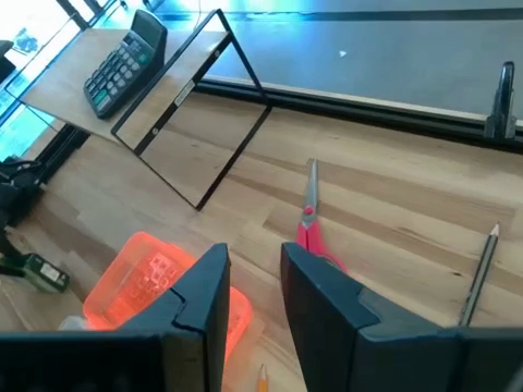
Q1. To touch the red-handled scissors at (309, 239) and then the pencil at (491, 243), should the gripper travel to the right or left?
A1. Right.

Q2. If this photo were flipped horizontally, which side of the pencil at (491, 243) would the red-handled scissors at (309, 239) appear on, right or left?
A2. Right.

